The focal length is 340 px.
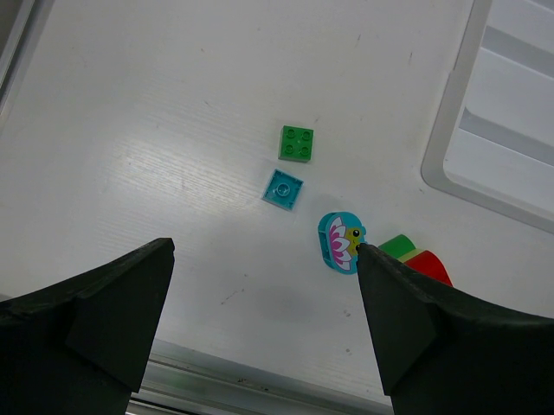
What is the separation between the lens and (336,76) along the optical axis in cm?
37.1

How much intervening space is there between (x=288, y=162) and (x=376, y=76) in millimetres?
141

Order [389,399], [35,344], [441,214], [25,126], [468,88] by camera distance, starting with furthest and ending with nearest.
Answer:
1. [441,214]
2. [468,88]
3. [25,126]
4. [389,399]
5. [35,344]

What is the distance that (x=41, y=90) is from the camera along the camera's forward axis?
0.330m

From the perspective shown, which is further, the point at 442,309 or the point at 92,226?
the point at 92,226

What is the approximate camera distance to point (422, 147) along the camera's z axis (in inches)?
15.07

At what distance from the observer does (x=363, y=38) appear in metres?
0.377

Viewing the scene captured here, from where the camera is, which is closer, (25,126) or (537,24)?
(25,126)

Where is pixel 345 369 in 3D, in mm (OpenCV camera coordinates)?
(74, 172, 365)

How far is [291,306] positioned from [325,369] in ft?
0.259

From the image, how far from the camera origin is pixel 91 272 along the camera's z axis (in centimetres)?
10.2

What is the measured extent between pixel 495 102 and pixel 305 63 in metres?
0.228

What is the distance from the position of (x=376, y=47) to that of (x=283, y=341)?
0.338 metres

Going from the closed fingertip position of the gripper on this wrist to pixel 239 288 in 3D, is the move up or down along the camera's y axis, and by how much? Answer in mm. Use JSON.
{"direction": "down", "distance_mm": 64}

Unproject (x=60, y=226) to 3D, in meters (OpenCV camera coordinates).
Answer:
(-0.212, 0.015, 0.330)

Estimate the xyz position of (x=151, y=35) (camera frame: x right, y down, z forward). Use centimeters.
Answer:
(-12.9, -18.0, 34.6)

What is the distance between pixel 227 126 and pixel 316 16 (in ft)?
0.519

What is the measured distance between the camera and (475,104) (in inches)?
15.35

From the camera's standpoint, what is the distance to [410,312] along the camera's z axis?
0.295 ft

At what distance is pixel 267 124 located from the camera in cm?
35.9

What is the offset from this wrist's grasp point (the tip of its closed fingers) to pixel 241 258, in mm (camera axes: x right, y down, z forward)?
(-30, 32, 203)

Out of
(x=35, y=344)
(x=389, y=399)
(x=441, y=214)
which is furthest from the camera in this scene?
(x=441, y=214)

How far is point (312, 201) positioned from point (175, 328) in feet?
0.630

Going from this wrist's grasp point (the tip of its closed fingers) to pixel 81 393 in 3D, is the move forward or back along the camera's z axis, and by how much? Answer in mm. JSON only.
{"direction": "back", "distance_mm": 67}

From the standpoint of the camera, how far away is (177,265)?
34.4cm

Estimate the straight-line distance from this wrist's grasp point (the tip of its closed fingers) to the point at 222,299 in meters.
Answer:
0.219

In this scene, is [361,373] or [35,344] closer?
[35,344]
